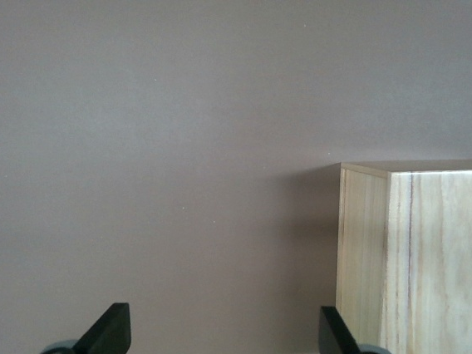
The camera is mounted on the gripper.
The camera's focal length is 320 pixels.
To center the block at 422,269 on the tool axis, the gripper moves 255 mm to the right and 54 mm down.
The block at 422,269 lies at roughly 442 mm from the camera.
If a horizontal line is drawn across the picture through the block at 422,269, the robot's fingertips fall below it.
